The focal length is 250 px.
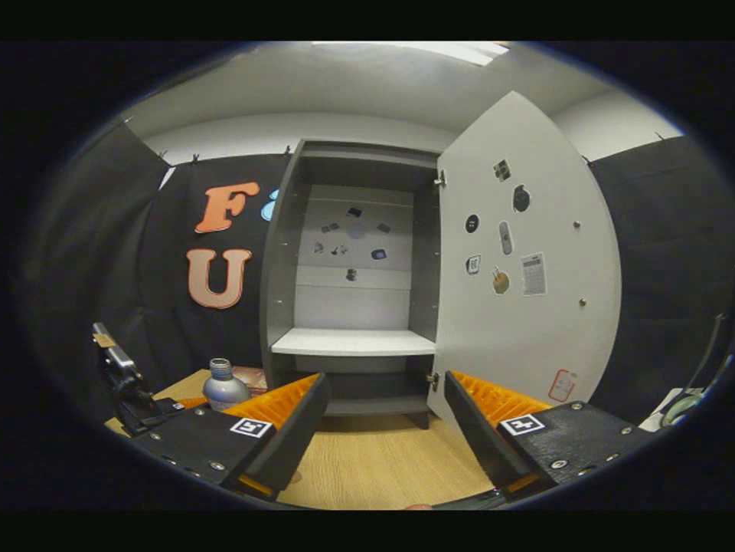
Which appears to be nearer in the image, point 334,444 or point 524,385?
point 524,385

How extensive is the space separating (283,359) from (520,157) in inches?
27.47

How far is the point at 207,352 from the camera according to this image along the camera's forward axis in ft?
2.718

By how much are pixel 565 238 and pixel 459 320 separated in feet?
0.867

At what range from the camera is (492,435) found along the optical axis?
0.063 m

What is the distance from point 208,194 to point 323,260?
2.374 feet

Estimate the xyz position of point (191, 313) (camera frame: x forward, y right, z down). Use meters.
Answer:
(0.833, -0.761, 0.175)

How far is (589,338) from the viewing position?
0.142 metres

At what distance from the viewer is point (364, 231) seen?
79.3 cm

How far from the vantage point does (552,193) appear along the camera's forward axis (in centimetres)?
20.0

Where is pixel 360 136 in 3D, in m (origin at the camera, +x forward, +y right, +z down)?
(1.539, -0.067, -1.171)

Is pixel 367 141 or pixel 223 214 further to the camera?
pixel 223 214

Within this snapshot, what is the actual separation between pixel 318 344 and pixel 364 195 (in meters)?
0.577

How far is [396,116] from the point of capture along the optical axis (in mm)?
1653

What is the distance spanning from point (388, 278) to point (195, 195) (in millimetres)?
1000

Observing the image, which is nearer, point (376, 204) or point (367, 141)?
point (367, 141)

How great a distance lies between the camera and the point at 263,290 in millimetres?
441

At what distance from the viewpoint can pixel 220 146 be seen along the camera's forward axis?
1.330m

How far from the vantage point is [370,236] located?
2.609ft

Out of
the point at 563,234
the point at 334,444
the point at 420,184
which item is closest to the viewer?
the point at 563,234

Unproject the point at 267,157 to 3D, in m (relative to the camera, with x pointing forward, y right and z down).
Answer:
(0.967, -0.486, -0.639)

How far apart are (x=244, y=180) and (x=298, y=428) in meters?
1.149

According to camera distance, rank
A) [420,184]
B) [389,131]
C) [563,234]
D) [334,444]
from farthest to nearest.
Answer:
1. [389,131]
2. [420,184]
3. [334,444]
4. [563,234]
